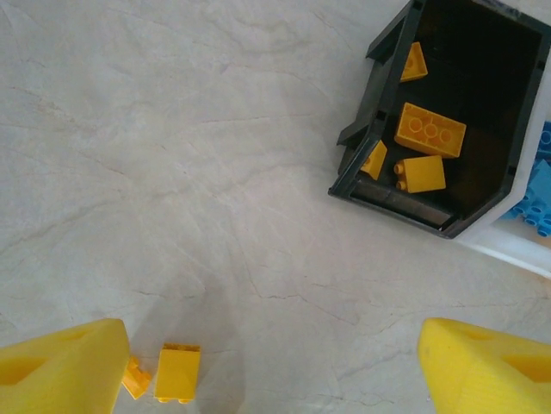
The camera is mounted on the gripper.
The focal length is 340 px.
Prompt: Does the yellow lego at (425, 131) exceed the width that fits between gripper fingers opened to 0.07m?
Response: no

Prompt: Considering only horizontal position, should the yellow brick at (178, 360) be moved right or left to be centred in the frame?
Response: right

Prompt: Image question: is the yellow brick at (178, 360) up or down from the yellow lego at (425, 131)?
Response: down

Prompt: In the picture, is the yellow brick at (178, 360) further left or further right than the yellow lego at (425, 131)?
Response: left

